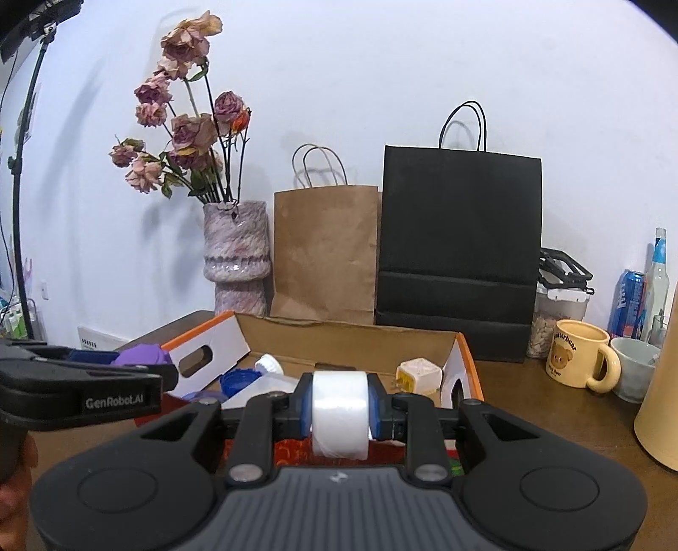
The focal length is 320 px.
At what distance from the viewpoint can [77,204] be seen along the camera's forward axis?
814 mm

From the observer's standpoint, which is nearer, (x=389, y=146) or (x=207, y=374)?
(x=207, y=374)

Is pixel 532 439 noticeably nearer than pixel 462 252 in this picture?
Yes

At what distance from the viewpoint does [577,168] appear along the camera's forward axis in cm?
44.0

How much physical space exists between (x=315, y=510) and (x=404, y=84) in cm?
65.3

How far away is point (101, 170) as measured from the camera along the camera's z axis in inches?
29.33

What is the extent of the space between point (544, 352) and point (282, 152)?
627mm

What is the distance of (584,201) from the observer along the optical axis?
1.488 feet

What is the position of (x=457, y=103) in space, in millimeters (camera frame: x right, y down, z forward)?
(220, -382, 475)

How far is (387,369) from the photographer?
1.395 feet

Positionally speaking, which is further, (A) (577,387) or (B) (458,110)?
(B) (458,110)

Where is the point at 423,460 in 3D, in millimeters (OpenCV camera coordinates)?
(18, 33, 61)

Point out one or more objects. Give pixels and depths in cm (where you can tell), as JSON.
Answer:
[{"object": "white roll", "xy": [340, 413], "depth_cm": 10.0}, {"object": "yellow bear mug", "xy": [581, 358], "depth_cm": 34.8}, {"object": "blue lid", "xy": [237, 379], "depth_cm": 36.3}, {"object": "tan cylinder", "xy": [661, 402]}, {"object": "grey cup", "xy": [636, 368]}]

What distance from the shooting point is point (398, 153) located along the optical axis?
0.442m

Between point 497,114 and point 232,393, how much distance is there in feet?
2.089

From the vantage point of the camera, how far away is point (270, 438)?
71 mm

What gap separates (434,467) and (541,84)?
0.700 meters

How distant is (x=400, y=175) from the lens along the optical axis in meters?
0.448
